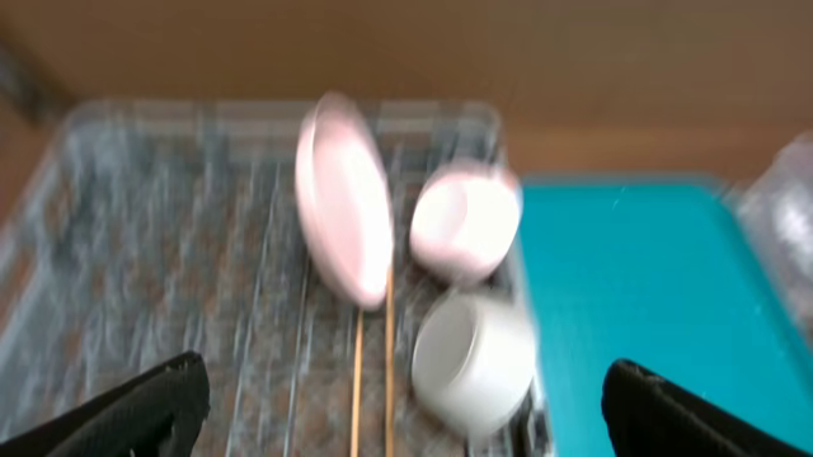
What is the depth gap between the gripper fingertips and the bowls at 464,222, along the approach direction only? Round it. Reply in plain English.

The bowls at 464,222: 11 inches.

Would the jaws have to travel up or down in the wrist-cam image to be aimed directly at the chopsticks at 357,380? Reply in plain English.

Go down.

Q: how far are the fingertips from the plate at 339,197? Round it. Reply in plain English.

approx 13 inches

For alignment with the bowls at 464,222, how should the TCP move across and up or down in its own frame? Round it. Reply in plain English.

Move the gripper 2 inches to the right and 4 inches down.

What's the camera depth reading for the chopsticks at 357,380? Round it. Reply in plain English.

The chopsticks at 357,380 sit about 16 inches away.

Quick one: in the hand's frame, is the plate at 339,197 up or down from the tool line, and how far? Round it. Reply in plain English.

Move 3 inches down.

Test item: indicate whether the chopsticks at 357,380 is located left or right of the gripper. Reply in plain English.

Left!

